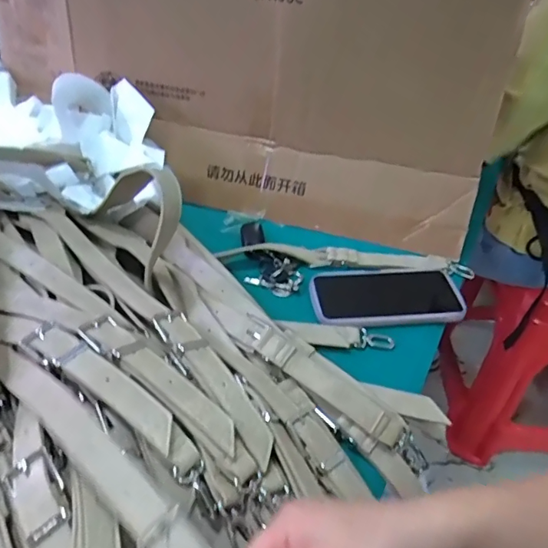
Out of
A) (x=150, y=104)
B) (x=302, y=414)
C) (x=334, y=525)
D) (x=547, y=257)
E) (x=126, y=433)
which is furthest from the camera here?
(x=547, y=257)

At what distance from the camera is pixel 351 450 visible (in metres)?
0.429

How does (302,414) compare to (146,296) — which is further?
(146,296)

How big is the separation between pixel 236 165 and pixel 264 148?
1.99 inches

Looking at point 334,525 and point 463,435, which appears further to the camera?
point 463,435

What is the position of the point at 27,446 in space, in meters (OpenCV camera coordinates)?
(-0.166, 0.116, 0.331)

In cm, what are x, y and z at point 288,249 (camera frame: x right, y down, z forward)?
(1.8, -3.1, 61.9)

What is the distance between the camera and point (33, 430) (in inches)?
13.31

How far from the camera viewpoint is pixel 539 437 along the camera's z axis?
1161 millimetres

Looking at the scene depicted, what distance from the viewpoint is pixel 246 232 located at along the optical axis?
696mm

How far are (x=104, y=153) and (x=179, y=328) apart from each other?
1.127ft

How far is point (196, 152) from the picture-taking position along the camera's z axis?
720 millimetres

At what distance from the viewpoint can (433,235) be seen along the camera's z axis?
2.136ft

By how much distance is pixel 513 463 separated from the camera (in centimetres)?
123.4

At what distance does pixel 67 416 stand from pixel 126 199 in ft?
1.138

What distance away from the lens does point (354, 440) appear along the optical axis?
0.426 meters

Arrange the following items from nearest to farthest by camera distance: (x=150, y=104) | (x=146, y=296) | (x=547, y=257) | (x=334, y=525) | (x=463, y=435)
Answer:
1. (x=334, y=525)
2. (x=146, y=296)
3. (x=150, y=104)
4. (x=547, y=257)
5. (x=463, y=435)

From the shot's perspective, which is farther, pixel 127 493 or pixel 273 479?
pixel 273 479

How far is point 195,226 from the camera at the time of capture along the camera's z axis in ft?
2.336

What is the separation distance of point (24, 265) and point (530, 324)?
940 millimetres

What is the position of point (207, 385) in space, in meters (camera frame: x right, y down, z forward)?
(-0.052, 0.088, 0.389)

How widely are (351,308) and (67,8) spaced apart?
0.582 m

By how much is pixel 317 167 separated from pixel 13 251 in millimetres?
383
